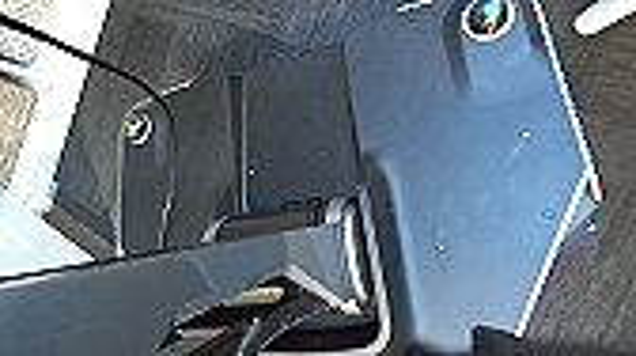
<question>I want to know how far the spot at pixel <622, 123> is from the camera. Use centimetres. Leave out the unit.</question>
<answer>62.8</answer>
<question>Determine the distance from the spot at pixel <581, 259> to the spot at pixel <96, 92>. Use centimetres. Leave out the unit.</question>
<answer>126.6</answer>
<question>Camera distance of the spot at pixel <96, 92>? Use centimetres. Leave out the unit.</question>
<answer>95.7</answer>
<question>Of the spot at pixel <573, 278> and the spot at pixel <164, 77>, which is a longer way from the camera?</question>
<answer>spot at pixel <164, 77></answer>
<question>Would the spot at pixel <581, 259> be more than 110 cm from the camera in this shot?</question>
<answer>no</answer>
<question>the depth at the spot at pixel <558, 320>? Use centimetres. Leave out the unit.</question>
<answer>65.9</answer>
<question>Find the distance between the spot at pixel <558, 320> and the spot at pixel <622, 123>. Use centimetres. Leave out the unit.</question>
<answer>40.4</answer>
